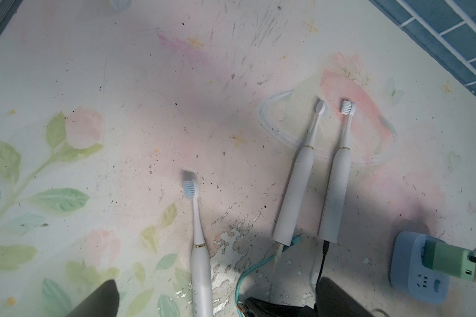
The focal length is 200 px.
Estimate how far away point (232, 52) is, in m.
0.29
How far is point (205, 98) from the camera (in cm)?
27.5
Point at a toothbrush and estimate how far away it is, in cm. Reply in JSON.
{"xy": [284, 230], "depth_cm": 28.6}
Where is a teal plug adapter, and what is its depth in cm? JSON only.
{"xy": [444, 258], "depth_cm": 29.7}
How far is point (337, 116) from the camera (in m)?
0.33
